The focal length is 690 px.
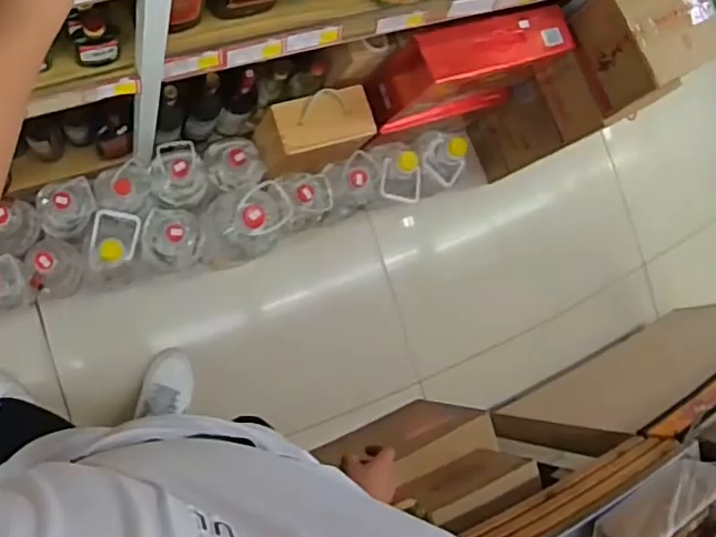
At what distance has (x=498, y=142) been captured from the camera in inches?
66.37

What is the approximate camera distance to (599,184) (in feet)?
6.649

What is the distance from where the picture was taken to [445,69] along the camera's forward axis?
3.789ft

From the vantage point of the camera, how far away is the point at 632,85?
1.222 m

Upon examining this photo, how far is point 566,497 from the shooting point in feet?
3.243

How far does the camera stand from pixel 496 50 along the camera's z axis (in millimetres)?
1204

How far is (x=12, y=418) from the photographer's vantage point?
2.868 feet
